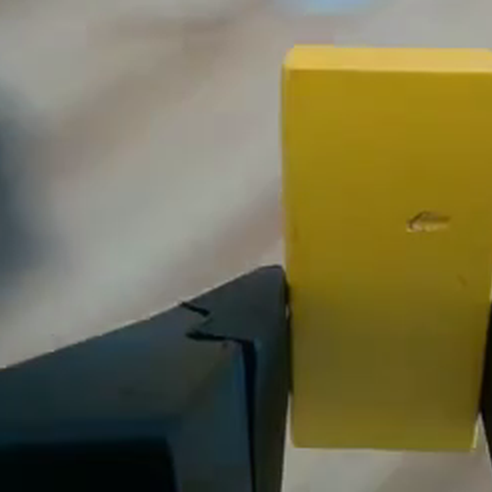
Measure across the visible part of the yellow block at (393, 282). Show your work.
Actual size ≈ 6.1 cm
Edges: (390, 449), (399, 51)
Apparent size = √((399 − 390)² + (449 − 51)²) = 398 px
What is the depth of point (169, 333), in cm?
7.4
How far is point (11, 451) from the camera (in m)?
0.035
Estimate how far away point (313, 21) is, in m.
0.367
